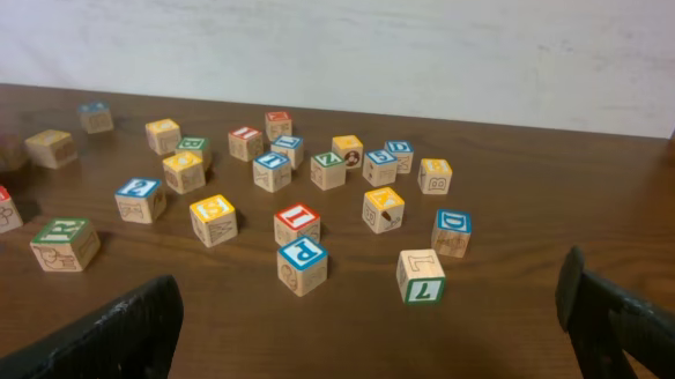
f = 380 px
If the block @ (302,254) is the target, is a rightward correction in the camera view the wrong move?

Yes

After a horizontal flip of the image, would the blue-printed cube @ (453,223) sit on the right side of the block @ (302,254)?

No

